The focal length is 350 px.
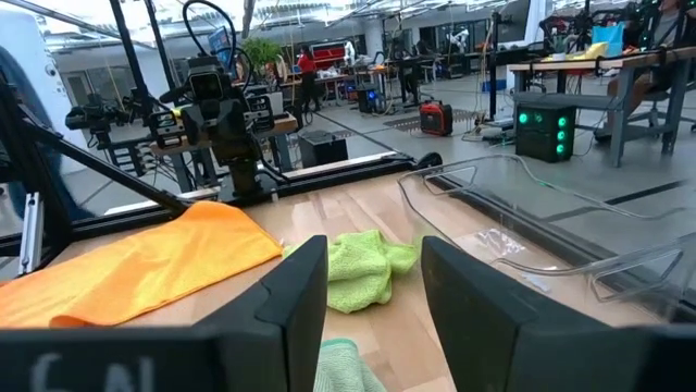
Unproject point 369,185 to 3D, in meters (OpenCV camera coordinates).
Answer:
(0.044, -0.022, 0.751)

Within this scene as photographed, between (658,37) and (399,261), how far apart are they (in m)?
3.50

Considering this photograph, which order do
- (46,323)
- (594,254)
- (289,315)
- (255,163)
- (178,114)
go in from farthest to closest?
(255,163) → (178,114) → (46,323) → (594,254) → (289,315)

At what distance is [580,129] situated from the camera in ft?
11.97

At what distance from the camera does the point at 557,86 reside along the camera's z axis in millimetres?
3306

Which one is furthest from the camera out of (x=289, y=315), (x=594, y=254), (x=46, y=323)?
(x=46, y=323)

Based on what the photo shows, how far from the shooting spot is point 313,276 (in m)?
0.08

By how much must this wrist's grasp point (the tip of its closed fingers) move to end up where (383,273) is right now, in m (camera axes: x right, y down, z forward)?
(0.028, 0.066, 0.281)

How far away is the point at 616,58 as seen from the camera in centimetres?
260.2

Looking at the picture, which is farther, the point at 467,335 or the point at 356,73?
the point at 356,73

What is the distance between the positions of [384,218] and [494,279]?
1.679 feet

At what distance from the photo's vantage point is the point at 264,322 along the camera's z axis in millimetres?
59

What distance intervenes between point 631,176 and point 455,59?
2.95 metres

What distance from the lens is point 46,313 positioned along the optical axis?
459 millimetres

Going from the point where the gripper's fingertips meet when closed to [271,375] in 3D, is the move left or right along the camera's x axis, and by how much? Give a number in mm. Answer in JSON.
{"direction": "left", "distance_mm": 22}

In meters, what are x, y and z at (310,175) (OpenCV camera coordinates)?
(-0.086, -0.047, 0.816)

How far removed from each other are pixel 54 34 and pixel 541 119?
16.619 ft

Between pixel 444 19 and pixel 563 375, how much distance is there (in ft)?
18.11

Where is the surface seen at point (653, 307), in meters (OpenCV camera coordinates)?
(0.257, 0.094, 0.296)

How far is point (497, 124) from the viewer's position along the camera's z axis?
390.7 centimetres

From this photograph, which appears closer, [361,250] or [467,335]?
[467,335]

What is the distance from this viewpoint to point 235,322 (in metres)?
0.06

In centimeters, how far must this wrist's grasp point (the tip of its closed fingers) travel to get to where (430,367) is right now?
23.5

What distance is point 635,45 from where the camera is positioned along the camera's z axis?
110.06 inches

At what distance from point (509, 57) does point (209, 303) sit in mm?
4045

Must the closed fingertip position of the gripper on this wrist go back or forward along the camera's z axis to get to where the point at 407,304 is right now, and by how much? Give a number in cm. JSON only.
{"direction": "forward", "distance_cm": 27.1}

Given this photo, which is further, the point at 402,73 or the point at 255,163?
the point at 402,73
